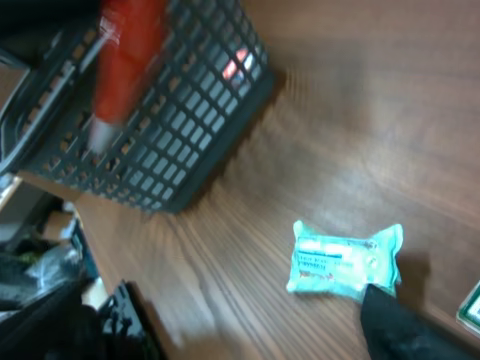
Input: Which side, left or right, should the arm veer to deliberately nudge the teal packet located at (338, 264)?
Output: right
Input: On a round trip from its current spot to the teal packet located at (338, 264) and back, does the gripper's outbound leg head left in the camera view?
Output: no
